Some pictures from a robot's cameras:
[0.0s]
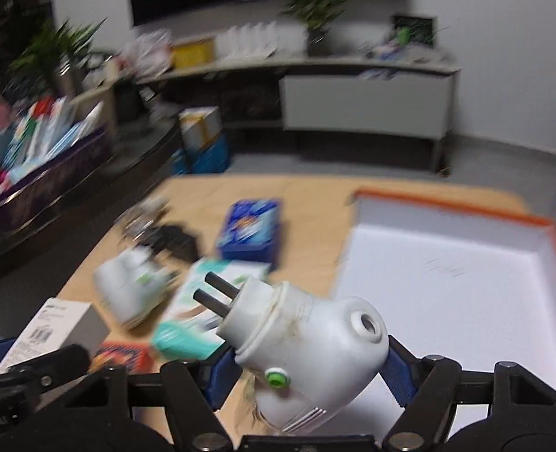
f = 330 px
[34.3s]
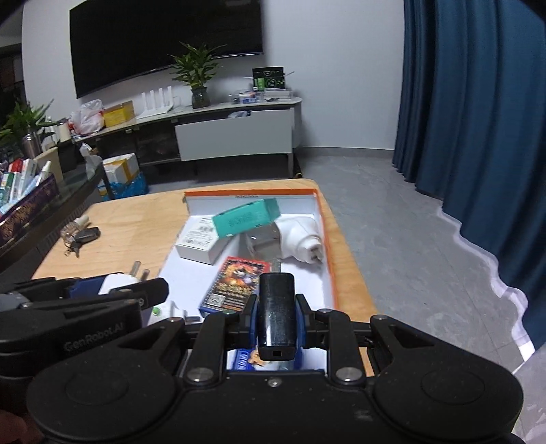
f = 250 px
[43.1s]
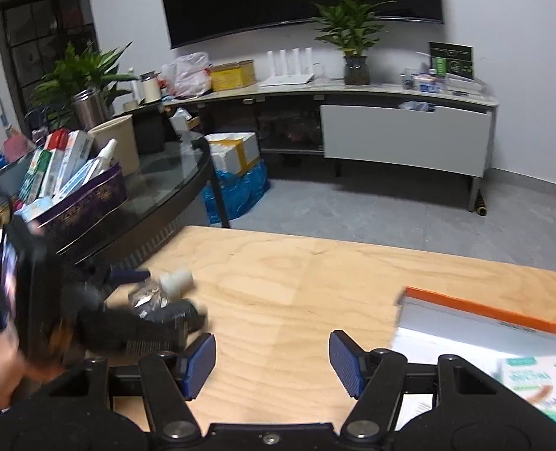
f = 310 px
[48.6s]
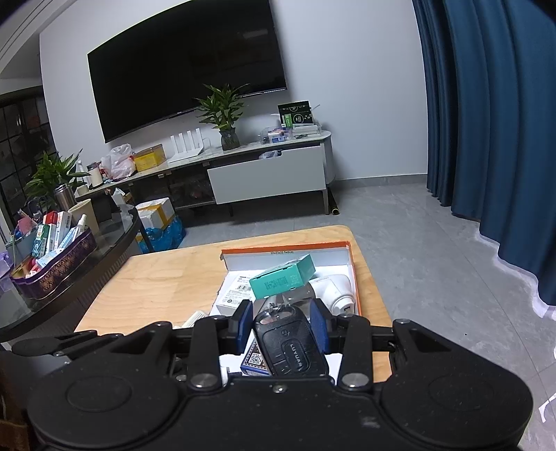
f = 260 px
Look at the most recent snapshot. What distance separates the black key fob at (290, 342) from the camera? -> Its depth is about 10.9 centimetres.
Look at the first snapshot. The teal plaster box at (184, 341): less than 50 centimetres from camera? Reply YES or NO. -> YES
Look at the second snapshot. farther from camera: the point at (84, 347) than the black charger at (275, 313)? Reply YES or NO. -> NO
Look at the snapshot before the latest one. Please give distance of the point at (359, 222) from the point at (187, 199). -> Close to 76.4 centimetres.
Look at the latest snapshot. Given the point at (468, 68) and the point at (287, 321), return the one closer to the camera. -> It's the point at (287, 321).
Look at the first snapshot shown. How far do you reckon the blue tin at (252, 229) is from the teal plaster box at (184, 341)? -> Roughly 14.1 centimetres.
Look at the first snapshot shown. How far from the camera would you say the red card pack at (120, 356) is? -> I'd say 24.2 centimetres.
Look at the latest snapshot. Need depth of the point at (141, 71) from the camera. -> The camera is 127.9 centimetres from the point at (141, 71).
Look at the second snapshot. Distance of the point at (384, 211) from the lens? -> Roughly 114.3 centimetres.
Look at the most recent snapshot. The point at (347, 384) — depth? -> Maybe 5.5 centimetres.
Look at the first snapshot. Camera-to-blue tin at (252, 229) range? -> Depth: 34.1 centimetres.
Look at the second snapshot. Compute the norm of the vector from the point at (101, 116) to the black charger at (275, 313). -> Roughly 177.8 centimetres.
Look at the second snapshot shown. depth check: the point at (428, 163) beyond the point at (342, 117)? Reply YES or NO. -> NO
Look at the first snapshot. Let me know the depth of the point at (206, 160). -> About 128.3 centimetres.
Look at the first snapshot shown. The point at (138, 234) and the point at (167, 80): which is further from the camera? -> That would be the point at (167, 80).
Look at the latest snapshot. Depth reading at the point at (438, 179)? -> Roughly 134.6 centimetres from the viewpoint.
